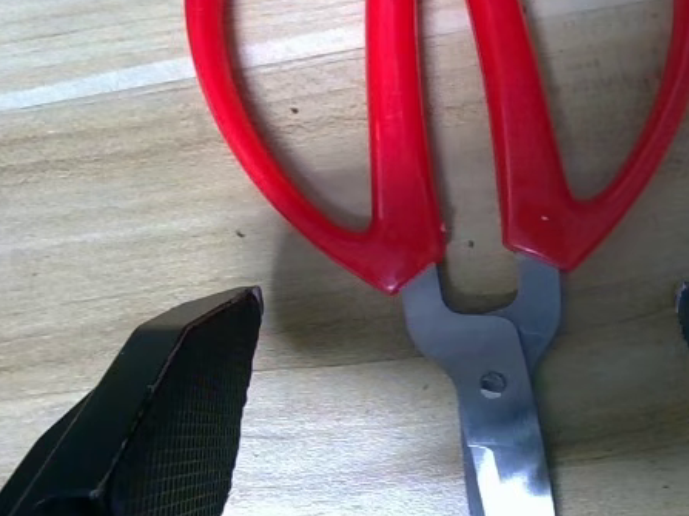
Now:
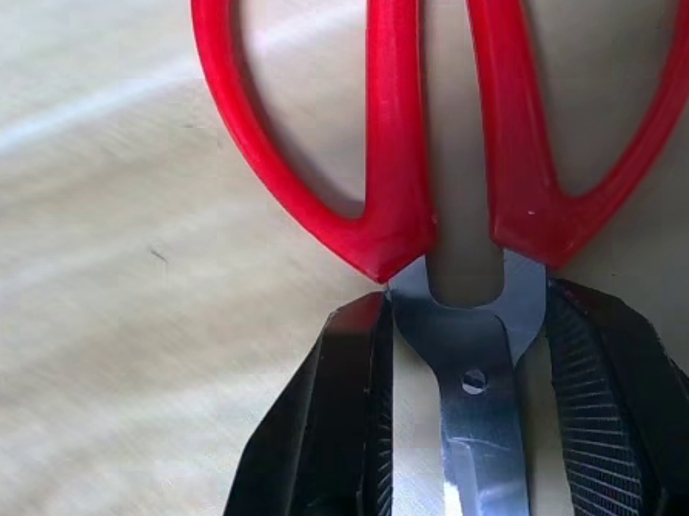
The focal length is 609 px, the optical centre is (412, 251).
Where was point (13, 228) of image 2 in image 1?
[76, 176]
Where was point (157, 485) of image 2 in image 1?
hidden
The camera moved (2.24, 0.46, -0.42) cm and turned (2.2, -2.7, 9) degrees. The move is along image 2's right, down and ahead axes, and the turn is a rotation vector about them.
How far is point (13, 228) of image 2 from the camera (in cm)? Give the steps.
Match in image 1: (76, 176)
Lens distortion: small
Without the rotation = (76, 176) rotated by (-2.2, 2.7, -9) degrees = (108, 251)
Parallax in x = 108 - 13 = 95 px
Pixels from centre = 108 - 412 = -304 px
Depth = (focal length * move right - pixels from centre * move ahead) / parallax = (609 * 2.24 - (-304) * (-0.42)) / 95 = (1364.16 - 127.68) / 95 = 1236.48 / 95 = 13.0 cm
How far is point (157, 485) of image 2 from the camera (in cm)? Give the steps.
Match in image 1: hidden, so can't triangulate
Depth ~ 11.8 cm
